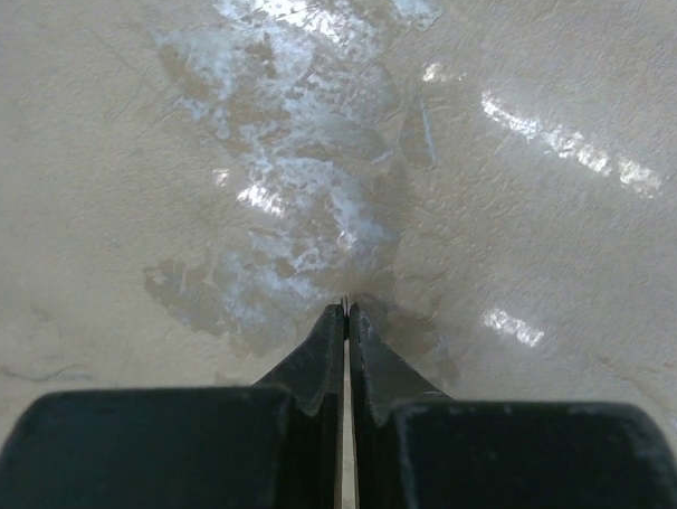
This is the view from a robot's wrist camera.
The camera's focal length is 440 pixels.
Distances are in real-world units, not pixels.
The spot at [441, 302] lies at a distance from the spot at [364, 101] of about 0.073 metres.
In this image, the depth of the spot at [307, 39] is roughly 0.138 metres.
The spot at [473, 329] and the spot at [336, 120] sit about 0.086 metres from each other.
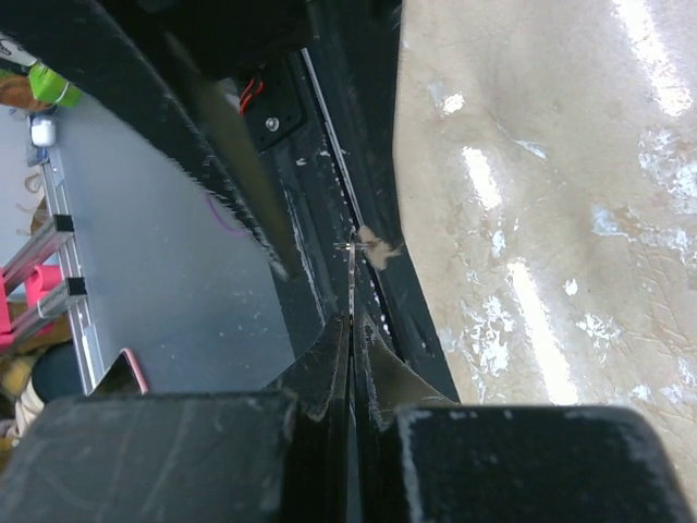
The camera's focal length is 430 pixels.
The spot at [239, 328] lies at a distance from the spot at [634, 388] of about 0.369 metres.
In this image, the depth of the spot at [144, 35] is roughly 0.091 metres.
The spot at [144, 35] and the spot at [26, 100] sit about 0.766 metres from each other.
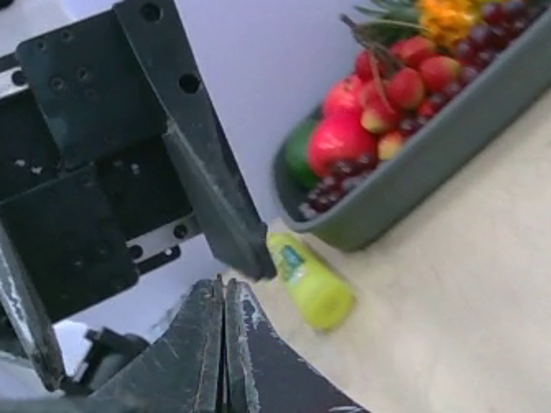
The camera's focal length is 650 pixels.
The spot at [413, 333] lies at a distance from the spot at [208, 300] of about 0.409 metres.
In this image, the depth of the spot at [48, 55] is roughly 0.231 metres.
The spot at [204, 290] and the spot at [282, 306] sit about 0.558 metres from each other.
